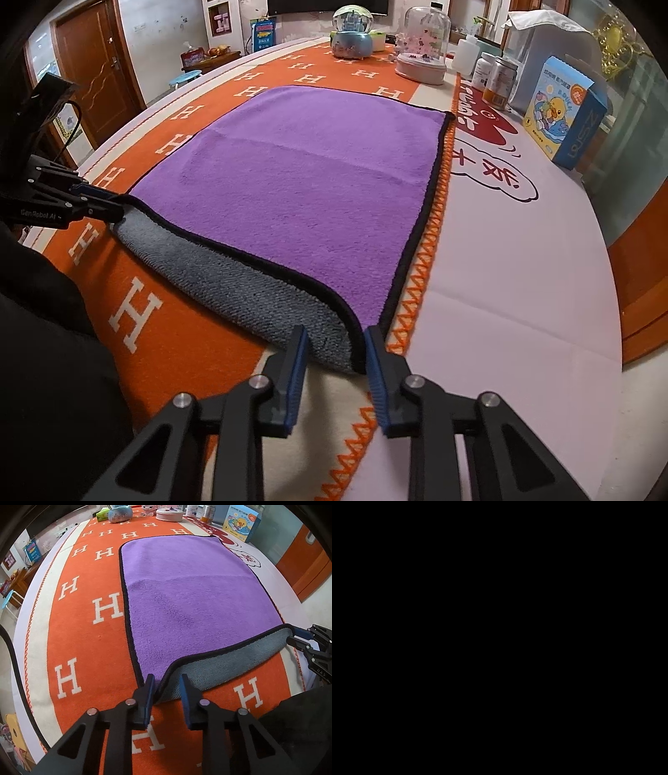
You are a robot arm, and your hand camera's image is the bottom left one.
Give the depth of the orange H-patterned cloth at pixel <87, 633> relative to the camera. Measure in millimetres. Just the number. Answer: 153
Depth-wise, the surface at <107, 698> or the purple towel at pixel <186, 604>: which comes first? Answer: surface at <107, 698>
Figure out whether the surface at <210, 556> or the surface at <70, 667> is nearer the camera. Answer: surface at <70, 667>
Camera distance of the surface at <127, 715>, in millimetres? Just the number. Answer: 65
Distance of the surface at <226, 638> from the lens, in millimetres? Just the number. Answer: 158
